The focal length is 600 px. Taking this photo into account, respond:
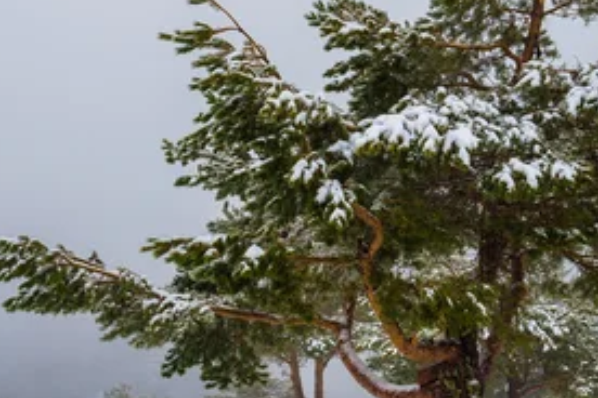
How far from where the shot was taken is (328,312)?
31.1 ft

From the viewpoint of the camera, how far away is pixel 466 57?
8.94 meters

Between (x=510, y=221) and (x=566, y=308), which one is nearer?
(x=510, y=221)

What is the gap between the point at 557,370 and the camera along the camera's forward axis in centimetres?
2020

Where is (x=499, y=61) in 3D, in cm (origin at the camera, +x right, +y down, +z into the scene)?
(310, -214, 934)

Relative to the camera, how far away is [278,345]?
9292mm

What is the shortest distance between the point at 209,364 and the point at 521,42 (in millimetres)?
6669

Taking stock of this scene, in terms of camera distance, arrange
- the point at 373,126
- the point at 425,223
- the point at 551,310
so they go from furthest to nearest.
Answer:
the point at 551,310
the point at 425,223
the point at 373,126

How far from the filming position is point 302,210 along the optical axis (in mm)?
6495

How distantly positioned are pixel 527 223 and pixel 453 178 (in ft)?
3.55

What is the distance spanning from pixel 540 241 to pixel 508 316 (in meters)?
1.20

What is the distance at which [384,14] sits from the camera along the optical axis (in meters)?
8.17

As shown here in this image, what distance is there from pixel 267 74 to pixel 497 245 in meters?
4.33

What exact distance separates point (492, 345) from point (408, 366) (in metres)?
12.0

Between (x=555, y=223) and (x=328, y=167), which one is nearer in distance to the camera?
(x=328, y=167)

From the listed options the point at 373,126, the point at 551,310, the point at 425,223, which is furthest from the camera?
the point at 551,310

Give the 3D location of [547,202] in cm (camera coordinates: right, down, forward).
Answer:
(318, 3, 786)

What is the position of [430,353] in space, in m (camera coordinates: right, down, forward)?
(1.72, 2.03, 8.07)

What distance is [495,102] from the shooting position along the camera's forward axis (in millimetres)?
7878

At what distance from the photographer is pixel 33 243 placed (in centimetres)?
688

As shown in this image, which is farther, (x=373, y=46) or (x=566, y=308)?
(x=566, y=308)

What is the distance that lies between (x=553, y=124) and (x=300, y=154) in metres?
3.40

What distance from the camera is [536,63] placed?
7.15 metres
